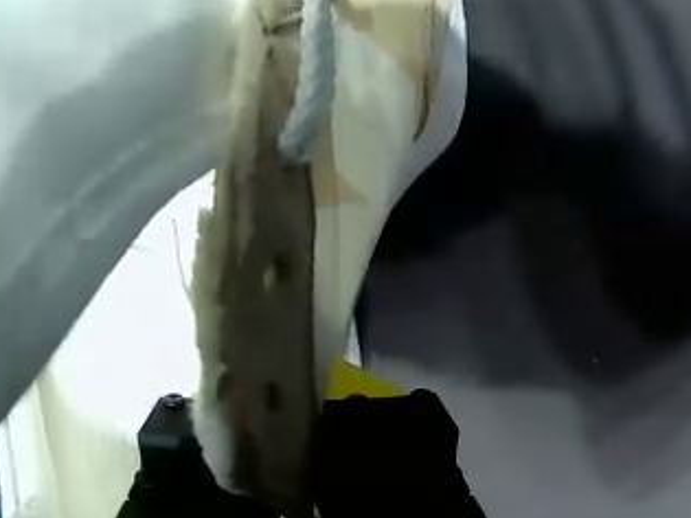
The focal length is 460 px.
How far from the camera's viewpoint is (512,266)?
0.172m

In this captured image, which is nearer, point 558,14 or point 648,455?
point 558,14

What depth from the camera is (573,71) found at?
14.5 cm

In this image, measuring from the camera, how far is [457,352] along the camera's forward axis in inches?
7.34

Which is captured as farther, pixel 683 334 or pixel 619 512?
pixel 619 512

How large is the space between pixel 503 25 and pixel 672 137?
0.082 m

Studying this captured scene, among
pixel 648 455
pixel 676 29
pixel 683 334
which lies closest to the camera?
pixel 676 29

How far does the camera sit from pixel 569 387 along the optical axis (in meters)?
0.184

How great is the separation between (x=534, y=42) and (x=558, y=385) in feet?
0.459

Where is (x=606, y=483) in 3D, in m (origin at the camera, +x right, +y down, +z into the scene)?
(0.140, 0.125, 0.199)

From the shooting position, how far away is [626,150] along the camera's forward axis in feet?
0.494

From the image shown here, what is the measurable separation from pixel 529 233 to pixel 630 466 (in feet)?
0.489

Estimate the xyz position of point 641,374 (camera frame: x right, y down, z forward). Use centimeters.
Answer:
(13.5, 5.8, 17.8)

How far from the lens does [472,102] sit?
155mm

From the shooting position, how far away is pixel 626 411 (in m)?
0.184

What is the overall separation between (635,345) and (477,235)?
3.64 inches

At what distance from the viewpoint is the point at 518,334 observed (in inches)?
7.09
